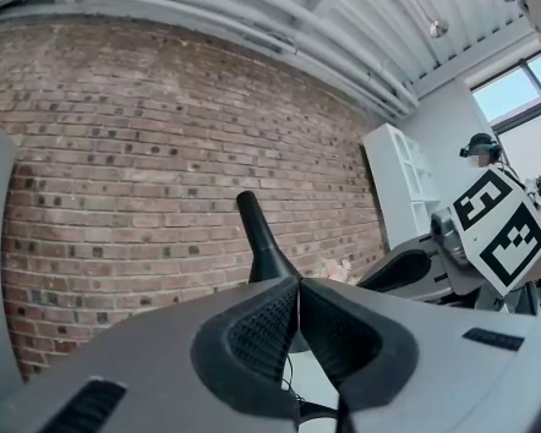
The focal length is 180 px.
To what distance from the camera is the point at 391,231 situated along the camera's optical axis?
1.240 metres

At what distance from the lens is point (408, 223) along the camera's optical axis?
3.660ft

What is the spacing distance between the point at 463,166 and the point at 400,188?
4.487 feet

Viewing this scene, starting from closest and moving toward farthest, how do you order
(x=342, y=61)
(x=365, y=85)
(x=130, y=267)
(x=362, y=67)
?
(x=130, y=267) < (x=342, y=61) < (x=362, y=67) < (x=365, y=85)

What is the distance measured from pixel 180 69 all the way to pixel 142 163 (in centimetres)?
59.9

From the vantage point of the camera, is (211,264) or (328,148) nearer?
(211,264)

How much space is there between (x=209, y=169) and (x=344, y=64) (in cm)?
150.5

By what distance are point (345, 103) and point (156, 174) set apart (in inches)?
69.62

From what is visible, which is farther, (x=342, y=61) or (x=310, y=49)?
(x=342, y=61)

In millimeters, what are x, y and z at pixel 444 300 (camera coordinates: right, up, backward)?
(152, -84, -121)

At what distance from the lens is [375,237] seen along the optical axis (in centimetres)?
129.4

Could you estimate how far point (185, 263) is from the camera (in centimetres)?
70.4

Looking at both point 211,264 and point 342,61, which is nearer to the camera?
point 211,264

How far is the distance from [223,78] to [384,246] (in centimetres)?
168.0

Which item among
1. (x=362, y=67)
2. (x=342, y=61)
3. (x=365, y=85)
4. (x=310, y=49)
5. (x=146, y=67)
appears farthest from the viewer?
(x=365, y=85)

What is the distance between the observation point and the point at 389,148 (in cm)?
117.8

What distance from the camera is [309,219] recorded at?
1021 mm

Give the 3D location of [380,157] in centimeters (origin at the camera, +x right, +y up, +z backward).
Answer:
(86.8, 45.8, -126.2)

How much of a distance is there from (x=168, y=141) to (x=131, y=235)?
0.417 meters

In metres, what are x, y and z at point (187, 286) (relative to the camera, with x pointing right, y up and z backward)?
(-0.319, -0.274, -0.692)

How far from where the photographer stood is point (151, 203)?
26.61 inches

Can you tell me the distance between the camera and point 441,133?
1.599 m

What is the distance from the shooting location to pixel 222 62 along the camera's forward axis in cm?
93.1
